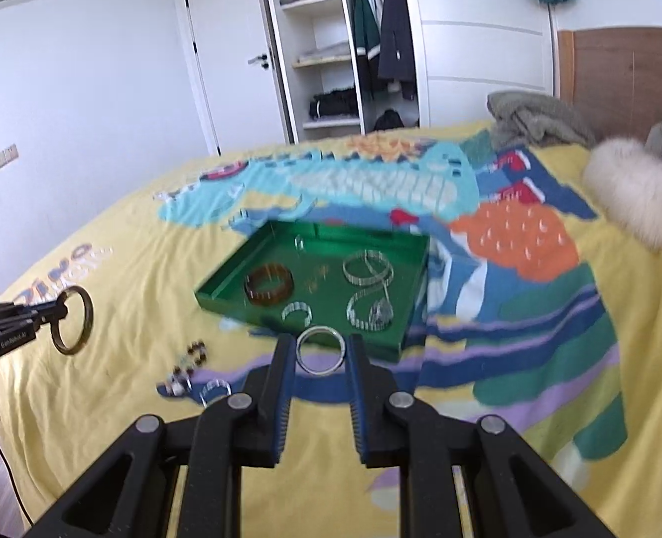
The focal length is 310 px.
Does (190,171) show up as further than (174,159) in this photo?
No

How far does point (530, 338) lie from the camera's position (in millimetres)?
290

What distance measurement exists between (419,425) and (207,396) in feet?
1.044

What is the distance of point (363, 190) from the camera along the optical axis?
2.195ft

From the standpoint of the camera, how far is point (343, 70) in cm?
173.1

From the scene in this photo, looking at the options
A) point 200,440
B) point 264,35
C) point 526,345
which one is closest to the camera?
point 200,440

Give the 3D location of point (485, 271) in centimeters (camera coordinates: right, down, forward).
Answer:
(21.5, 0.5, 38.7)

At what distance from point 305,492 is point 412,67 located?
164.1 centimetres

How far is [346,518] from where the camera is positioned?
194 mm

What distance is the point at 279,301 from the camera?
1.418ft

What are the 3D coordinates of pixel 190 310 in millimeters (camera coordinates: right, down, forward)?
(-217, 65, 437)

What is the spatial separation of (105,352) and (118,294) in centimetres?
16.1

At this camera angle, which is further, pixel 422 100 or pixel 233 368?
pixel 422 100

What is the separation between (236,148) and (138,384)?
2.424 meters

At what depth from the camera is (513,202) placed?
19.76 inches

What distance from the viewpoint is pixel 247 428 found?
0.229ft

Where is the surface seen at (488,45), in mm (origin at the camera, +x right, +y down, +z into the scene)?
(774, -1068, 1032)

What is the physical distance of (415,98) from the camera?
4.996ft

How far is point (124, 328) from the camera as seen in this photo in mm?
417

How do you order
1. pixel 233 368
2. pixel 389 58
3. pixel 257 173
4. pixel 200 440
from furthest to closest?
pixel 389 58 → pixel 257 173 → pixel 233 368 → pixel 200 440

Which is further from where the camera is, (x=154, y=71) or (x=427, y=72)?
(x=154, y=71)

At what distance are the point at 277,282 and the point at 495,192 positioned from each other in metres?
0.487

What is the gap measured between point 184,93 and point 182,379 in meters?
2.614
